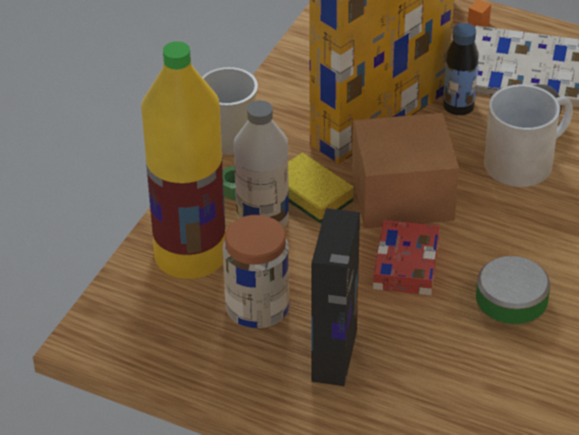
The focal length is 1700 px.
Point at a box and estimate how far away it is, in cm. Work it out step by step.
Position in the image: (404, 169)
Opposite edges: (400, 117), (409, 222)
Size in pixels = sqrt((409 - 400)**2 + (222 - 117)**2) = 105 px
Real size ~ 13.1 cm
Distance from the camera = focal length * real size / size in pixels = 1700 * 13.1 / 105 = 212.1 cm
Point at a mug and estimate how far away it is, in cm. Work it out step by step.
Position in the image: (523, 146)
Opposite edges: (503, 183), (538, 88)
Size in pixels = sqrt((538 - 503)**2 + (183 - 88)**2) = 101 px
Real size ~ 12.7 cm
Distance from the camera = focal length * real size / size in pixels = 1700 * 12.7 / 101 = 213.8 cm
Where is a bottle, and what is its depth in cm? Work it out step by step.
Position in the image: (461, 71)
Opposite edges: (445, 67), (476, 70)
Size in pixels = sqrt((476 - 445)**2 + (70 - 67)**2) = 31 px
Real size ~ 4.1 cm
Distance from the camera = focal length * real size / size in pixels = 1700 * 4.1 / 31 = 224.8 cm
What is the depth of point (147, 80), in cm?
342.8
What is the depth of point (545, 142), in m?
2.100
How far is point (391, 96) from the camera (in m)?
2.182
